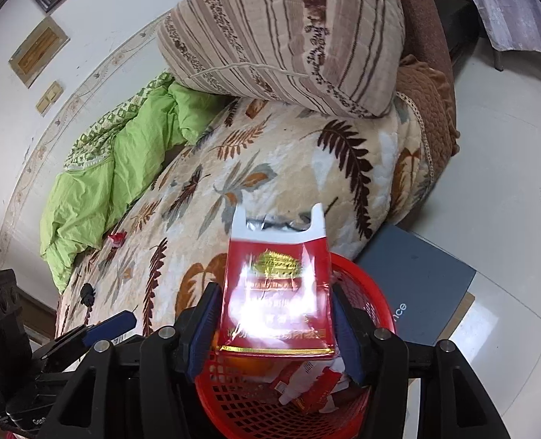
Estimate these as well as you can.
I'd like the distance from the camera to the surface at (252, 170). Use centimeters.
=> roughly 39.4 centimetres
what depth is the cigarette pack at (277, 290) at
Use centimeters.
=> roughly 11.2 centimetres
So how far away from us is the surface at (218, 86) in this picture, in centimeters?
=> roughly 62.0 centimetres
